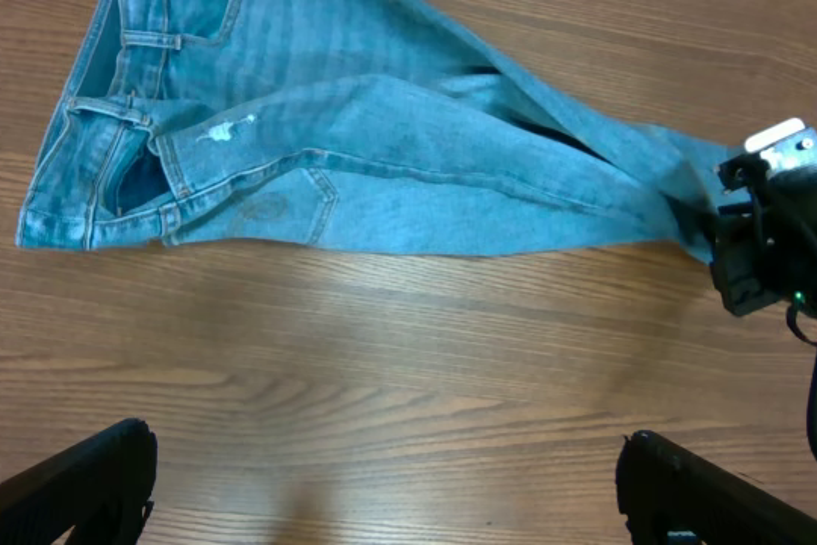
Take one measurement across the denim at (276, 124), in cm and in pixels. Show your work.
Actual size ≈ 57.0 cm
Endpoints: (52, 121), (677, 132)
Size in the image = sqrt((677 - 52)^2 + (132 - 121)^2) = 625 px
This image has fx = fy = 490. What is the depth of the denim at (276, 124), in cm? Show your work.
Depth = focal length * actual size / size in the image = 490 * 57.0 / 625 = 44.7 cm
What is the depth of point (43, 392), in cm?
40.9
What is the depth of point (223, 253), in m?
0.43
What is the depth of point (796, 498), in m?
0.51
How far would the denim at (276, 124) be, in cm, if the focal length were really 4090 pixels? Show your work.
Depth = focal length * actual size / size in the image = 4090 * 57.0 / 625 = 373.0 cm
